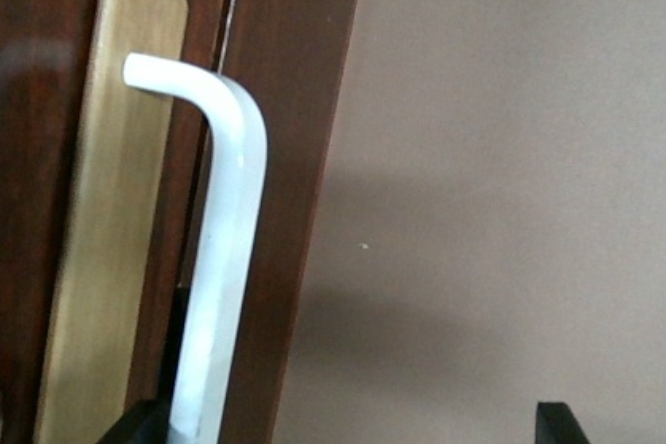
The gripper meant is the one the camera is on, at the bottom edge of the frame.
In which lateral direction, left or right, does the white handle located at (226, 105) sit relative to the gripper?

left

